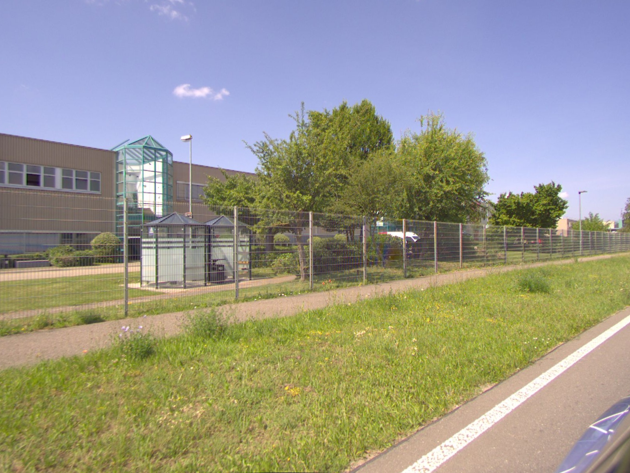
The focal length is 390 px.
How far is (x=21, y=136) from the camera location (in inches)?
1207

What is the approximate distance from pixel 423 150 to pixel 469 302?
11.2m

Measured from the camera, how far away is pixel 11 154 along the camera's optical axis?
30056mm

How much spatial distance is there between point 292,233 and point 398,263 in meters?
8.54

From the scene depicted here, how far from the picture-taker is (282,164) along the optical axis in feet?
37.6

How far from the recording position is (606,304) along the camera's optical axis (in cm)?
849

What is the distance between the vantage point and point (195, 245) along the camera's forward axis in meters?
8.10

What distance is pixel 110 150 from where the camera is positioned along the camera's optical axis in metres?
36.0

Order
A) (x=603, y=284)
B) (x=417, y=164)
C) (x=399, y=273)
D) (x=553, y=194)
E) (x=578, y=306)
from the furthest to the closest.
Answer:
(x=553, y=194)
(x=417, y=164)
(x=399, y=273)
(x=603, y=284)
(x=578, y=306)

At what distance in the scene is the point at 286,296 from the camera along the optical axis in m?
9.45

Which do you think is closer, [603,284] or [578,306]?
[578,306]

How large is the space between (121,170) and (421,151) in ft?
95.5

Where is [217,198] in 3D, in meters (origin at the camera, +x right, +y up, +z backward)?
(-5.75, 2.13, -22.61)

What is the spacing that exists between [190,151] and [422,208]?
1397 cm

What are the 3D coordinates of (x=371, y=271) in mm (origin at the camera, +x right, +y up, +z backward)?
(2203, -1317, -15454)

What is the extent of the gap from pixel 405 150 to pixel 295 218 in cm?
907

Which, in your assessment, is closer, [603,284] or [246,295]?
[246,295]

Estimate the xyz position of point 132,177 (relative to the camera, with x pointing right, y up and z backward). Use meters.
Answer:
(-21.10, 6.53, -43.85)

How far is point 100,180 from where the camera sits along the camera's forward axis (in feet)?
116

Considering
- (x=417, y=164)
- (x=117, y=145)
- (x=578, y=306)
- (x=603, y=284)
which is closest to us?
(x=578, y=306)

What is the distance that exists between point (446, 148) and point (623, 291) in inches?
424

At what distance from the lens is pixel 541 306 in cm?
809

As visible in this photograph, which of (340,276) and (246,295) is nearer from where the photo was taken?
(246,295)
